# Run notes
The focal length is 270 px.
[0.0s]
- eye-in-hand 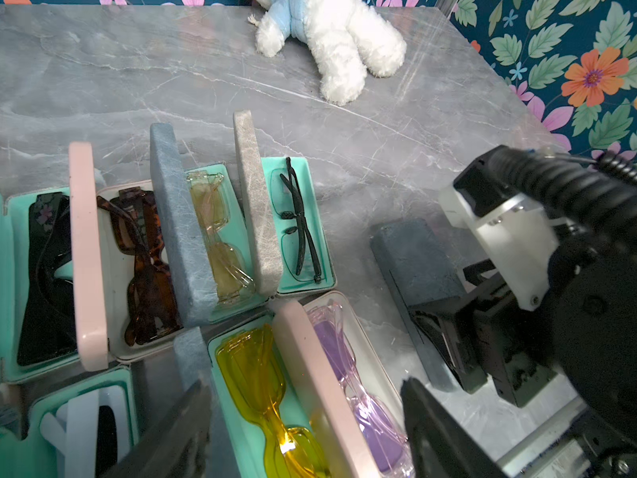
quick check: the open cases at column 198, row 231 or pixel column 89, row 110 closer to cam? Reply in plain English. Of the open cases at column 198, row 231 and pixel column 89, row 110, the camera is closer to the open cases at column 198, row 231.
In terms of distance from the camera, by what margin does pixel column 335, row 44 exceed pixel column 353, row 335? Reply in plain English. Pixel column 335, row 44 is farther from the camera than pixel column 353, row 335 by 118 mm.
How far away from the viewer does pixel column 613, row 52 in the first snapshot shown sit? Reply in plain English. The camera sees pixel column 613, row 52 in the first snapshot shown at a depth of 475 mm.
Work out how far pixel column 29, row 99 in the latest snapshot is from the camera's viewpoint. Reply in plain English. The image puts pixel column 29, row 99 in the latest snapshot at a depth of 309 mm.
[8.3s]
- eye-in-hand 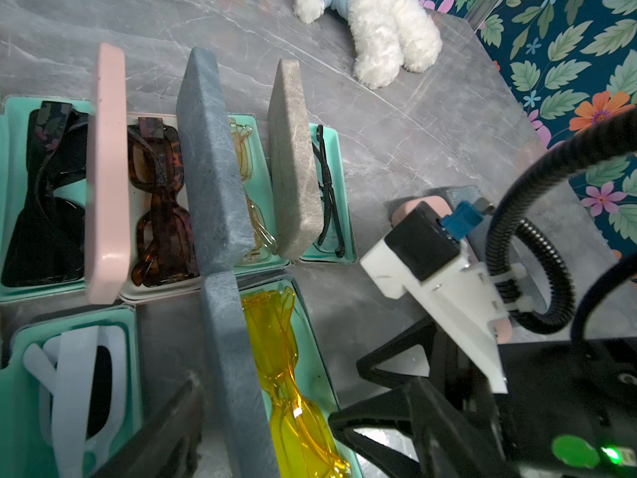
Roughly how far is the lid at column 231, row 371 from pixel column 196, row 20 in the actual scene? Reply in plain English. The lid at column 231, row 371 and pixel column 196, row 20 sit about 396 mm from each other.
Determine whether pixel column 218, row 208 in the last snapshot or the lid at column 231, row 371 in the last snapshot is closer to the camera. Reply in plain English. The nearer to the camera, of pixel column 218, row 208 in the last snapshot and the lid at column 231, row 371 in the last snapshot, is the lid at column 231, row 371 in the last snapshot.
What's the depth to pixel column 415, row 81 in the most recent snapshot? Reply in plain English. Measured from the camera, pixel column 415, row 81 in the most recent snapshot is 468 mm away.
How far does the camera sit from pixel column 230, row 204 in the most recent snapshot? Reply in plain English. Measured from the camera, pixel column 230, row 204 in the most recent snapshot is 168 mm away.
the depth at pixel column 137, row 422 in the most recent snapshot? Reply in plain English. The image puts pixel column 137, row 422 in the most recent snapshot at a depth of 167 mm.
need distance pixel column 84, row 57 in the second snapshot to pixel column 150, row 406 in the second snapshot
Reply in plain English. The Euclidean distance from pixel column 84, row 57 in the second snapshot to pixel column 150, row 406 in the second snapshot measures 311 mm.
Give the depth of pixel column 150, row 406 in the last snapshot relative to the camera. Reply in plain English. From where the picture was taken, pixel column 150, row 406 in the last snapshot is about 180 mm away.
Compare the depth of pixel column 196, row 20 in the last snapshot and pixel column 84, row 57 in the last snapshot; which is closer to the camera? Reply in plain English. The nearer to the camera, of pixel column 196, row 20 in the last snapshot and pixel column 84, row 57 in the last snapshot, is pixel column 84, row 57 in the last snapshot.
